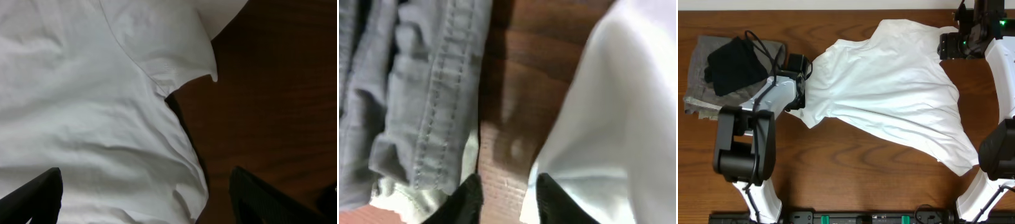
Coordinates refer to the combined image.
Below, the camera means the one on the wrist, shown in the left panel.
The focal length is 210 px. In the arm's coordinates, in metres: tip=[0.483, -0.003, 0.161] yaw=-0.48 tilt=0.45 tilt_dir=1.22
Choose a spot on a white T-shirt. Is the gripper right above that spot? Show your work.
White T-shirt: at (62, 115)
Where the gripper would land: (152, 138)
Gap right in the image: about -0.116 m
Gap up in the image: about 0.028 m
Image right, in the arm's axes = (cos(yaw), sin(yaw)) = (cos(-0.48), sin(-0.48)) = (0.887, -0.462)
Image up, in the arm's axes = (-sin(yaw), cos(yaw)) = (0.462, 0.887)
Move = gap right * image right + gap up * image up = -0.116 * (0.887, -0.462) + 0.028 * (0.462, 0.887) = (-0.090, 0.078) m
Goal = tip + move = (0.483, -0.003) + (-0.090, 0.078) = (0.393, 0.075) m
Distance to move = sqrt((-0.090)^2 + 0.078^2) = 0.119 m
Lined up (within 0.02 m)? 0.119 >= 0.02, so no
